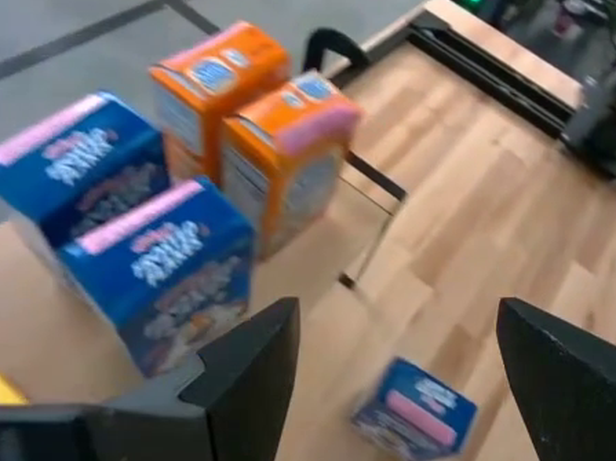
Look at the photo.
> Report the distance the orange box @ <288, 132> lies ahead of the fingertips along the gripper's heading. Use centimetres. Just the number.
14.6
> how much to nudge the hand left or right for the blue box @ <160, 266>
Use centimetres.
left 9.4
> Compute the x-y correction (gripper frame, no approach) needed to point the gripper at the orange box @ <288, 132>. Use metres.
left 0.051, up 0.029
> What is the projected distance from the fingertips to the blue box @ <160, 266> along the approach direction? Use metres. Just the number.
0.072
